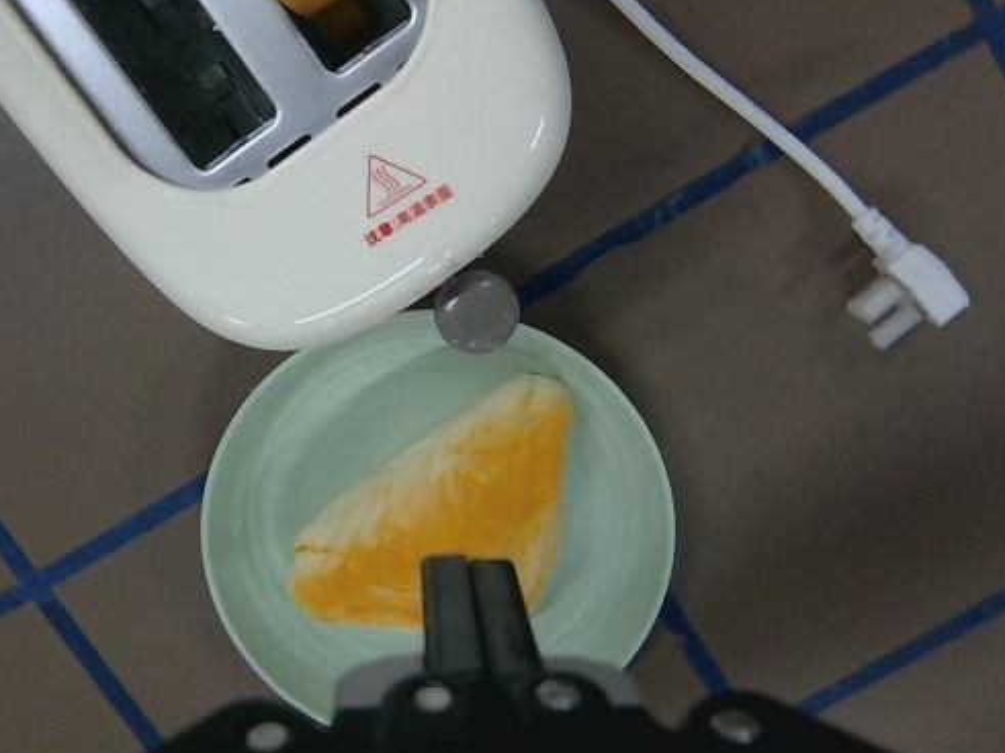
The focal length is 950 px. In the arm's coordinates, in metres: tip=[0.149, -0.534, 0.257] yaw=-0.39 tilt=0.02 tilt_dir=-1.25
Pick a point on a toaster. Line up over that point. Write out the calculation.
Toaster: at (465, 70)
Where the gripper would land: (425, 349)
Error right in the picture ≈ 0.007 m
Error up in the picture ≈ 0.099 m
Picture right, in the arm's axes = (cos(yaw), sin(yaw)) = (cos(-0.39), sin(-0.39)) = (0.925, -0.380)
Picture up, in the arm's axes = (-sin(yaw), cos(yaw)) = (0.380, 0.925)
Move = error right · picture right + error up · picture up = 0.007 · (0.925, -0.380) + 0.099 · (0.380, 0.925) = (0.044, 0.089) m
Goal = tip + move = (0.149, -0.534) + (0.044, 0.089) = (0.193, -0.445) m
Length of the move = √(0.044² + 0.089²) = 0.099 m
Lined up before moving (within 0.02 m)? 0.099 ≥ 0.02, so no
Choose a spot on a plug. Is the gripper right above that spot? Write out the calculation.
Plug: at (905, 305)
Where the gripper would land: (425, 349)
Error right in the picture ≈ 0.195 m
Error up in the picture ≈ 0.015 m
Picture right, in the arm's axes = (cos(yaw), sin(yaw)) = (cos(-0.39), sin(-0.39)) = (0.925, -0.380)
Picture up, in the arm's axes = (-sin(yaw), cos(yaw)) = (0.380, 0.925)
Move = error right · picture right + error up · picture up = 0.195 · (0.925, -0.380) + 0.015 · (0.380, 0.925) = (0.186, -0.060) m
Goal = tip + move = (0.149, -0.534) + (0.186, -0.060) = (0.335, -0.594) m
Length of the move = √(0.186² + (-0.060)²) = 0.195 m
Lined up (within 0.02 m)? 0.195 ≥ 0.02, so no
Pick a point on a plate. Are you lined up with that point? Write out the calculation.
Plate: at (252, 490)
Where the gripper would land: (425, 349)
Error right in the picture ≈ -0.076 m
Error up in the picture ≈ -0.060 m
Picture right, in the arm's axes = (cos(yaw), sin(yaw)) = (cos(-0.39), sin(-0.39)) = (0.925, -0.380)
Picture up, in the arm's axes = (-sin(yaw), cos(yaw)) = (0.380, 0.925)
Move = error right · picture right + error up · picture up = -0.076 · (0.925, -0.380) + (-0.060) · (0.380, 0.925) = (-0.093, -0.027) m
Goal = tip + move = (0.149, -0.534) + (-0.093, -0.027) = (0.056, -0.561) m
Length of the move = √((-0.093)² + (-0.027)²) = 0.097 m
Lined up (within 0.02 m)? 0.097 ≥ 0.02, so no
